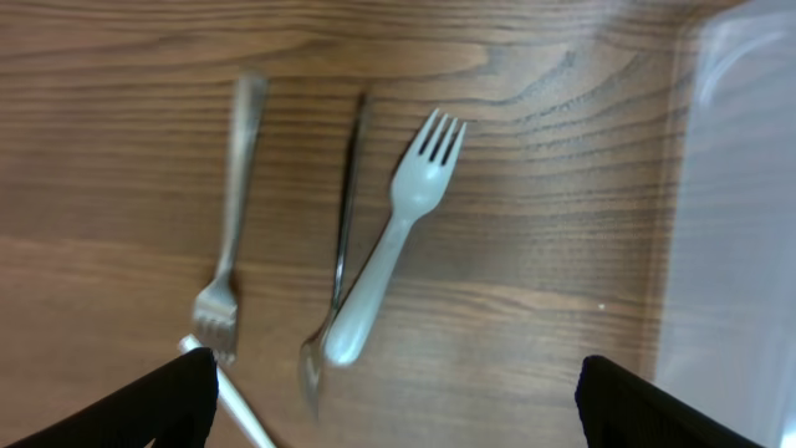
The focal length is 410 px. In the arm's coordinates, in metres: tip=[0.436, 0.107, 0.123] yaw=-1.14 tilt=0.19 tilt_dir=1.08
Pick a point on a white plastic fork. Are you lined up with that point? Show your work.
White plastic fork: pixel (427, 166)
Where the gripper would land: (425, 217)
Gap right in the picture: about 0.000 m
Gap up in the picture: about 0.028 m
Picture right, in the arm's axes = (cos(yaw), sin(yaw)) = (cos(-1.14), sin(-1.14)) = (0.418, -0.909)
Picture up, in the arm's axes = (-sin(yaw), cos(yaw)) = (0.909, 0.418)
Move = gap right * picture right + gap up * picture up = 0.000 * (0.418, -0.909) + 0.028 * (0.909, 0.418) = (0.025, 0.012) m
Goal = tip + move = (0.436, 0.107) + (0.025, 0.012) = (0.461, 0.119) m
Length of the move = sqrt(0.025^2 + 0.012^2) = 0.028 m
Lined up (within 0.02 m)? 0.028 >= 0.02, so no
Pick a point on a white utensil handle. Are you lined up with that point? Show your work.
White utensil handle: pixel (352, 325)
Where the gripper would land: (425, 217)
Gap right in the picture: about -0.042 m
Gap up in the picture: about -0.069 m
Picture right, in the arm's axes = (cos(yaw), sin(yaw)) = (cos(-1.14), sin(-1.14)) = (0.418, -0.909)
Picture up, in the arm's axes = (-sin(yaw), cos(yaw)) = (0.909, 0.418)
Move = gap right * picture right + gap up * picture up = -0.042 * (0.418, -0.909) + (-0.069) * (0.909, 0.418) = (-0.080, 0.009) m
Goal = tip + move = (0.436, 0.107) + (-0.080, 0.009) = (0.356, 0.116) m
Length of the move = sqrt((-0.080)^2 + 0.009^2) = 0.081 m
Lined up (within 0.02 m)? 0.081 >= 0.02, so no
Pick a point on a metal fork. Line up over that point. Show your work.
Metal fork: pixel (214, 304)
Where the gripper would land: (425, 217)
Gap right in the picture: about -0.125 m
Gap up in the picture: about -0.059 m
Picture right, in the arm's axes = (cos(yaw), sin(yaw)) = (cos(-1.14), sin(-1.14)) = (0.418, -0.909)
Picture up, in the arm's axes = (-sin(yaw), cos(yaw)) = (0.909, 0.418)
Move = gap right * picture right + gap up * picture up = -0.125 * (0.418, -0.909) + (-0.059) * (0.909, 0.418) = (-0.106, 0.089) m
Goal = tip + move = (0.436, 0.107) + (-0.106, 0.089) = (0.330, 0.196) m
Length of the move = sqrt((-0.106)^2 + 0.089^2) = 0.138 m
Already lined up (within 0.02 m)? 0.138 >= 0.02, so no
